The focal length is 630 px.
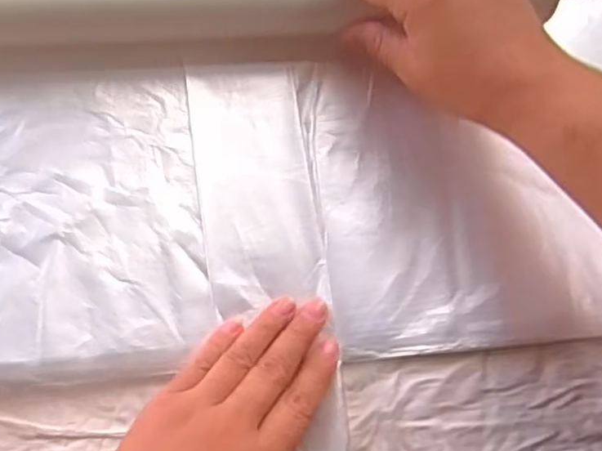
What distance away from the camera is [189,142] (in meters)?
0.351

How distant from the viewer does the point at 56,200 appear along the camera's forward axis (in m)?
0.329

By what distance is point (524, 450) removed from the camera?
0.346 metres

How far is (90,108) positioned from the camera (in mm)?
346

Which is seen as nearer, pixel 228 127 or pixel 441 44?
pixel 441 44

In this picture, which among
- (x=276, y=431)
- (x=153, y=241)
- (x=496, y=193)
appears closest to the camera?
(x=276, y=431)

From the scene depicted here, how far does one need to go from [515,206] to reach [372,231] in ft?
0.267

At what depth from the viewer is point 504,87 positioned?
0.311 m

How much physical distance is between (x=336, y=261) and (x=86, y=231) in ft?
0.445

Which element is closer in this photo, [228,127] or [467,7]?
[467,7]

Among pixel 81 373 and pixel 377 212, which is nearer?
pixel 81 373

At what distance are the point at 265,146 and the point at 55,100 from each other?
123mm

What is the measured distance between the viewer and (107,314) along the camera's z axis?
31.8cm

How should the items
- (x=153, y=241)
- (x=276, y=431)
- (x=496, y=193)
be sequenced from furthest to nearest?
(x=496, y=193) → (x=153, y=241) → (x=276, y=431)

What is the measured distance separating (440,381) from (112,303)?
17.5cm

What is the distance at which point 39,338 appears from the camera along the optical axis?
30.9 cm

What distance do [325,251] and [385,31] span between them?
123 millimetres

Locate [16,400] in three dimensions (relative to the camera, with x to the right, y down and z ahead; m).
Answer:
(-0.144, 0.089, 0.307)

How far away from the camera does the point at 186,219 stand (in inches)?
13.40

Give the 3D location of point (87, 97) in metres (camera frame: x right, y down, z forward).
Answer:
(-0.122, -0.073, 0.348)

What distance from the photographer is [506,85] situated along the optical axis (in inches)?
12.23

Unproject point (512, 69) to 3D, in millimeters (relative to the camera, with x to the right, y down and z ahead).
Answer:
(97, -73, 311)

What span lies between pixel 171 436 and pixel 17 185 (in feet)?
0.516
